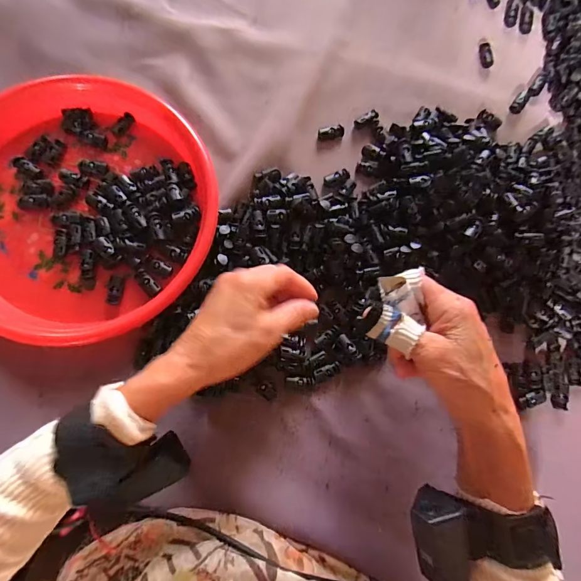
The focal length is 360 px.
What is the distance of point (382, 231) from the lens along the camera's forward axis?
0.358 meters

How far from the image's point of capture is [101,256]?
0.338m

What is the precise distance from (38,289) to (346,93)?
37.6cm

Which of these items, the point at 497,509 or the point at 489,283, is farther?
the point at 489,283

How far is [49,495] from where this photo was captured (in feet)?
0.728

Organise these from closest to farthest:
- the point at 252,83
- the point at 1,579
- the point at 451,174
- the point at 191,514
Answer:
the point at 1,579 → the point at 191,514 → the point at 451,174 → the point at 252,83

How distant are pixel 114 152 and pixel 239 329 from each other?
252mm

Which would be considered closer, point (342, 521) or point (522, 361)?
point (342, 521)

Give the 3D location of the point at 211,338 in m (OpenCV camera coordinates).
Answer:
(-0.054, 0.032, 0.245)

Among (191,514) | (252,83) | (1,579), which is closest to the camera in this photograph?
(1,579)

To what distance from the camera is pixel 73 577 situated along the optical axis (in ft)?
0.964

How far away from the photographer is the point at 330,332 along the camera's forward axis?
13.80 inches

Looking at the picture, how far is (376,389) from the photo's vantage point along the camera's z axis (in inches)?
13.86

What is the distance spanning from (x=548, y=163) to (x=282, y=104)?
29.7cm

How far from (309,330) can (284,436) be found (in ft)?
0.337

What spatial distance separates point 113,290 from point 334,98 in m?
0.308

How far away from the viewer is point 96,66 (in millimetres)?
395

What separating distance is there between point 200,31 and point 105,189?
208 mm

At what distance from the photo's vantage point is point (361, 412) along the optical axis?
350 mm

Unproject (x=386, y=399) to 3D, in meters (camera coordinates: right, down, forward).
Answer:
(0.094, 0.106, 0.352)

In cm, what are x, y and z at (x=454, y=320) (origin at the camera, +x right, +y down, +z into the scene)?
(11.1, 2.0, 24.6)

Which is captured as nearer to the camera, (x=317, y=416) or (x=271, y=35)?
(x=317, y=416)

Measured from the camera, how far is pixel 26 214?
35.1 centimetres
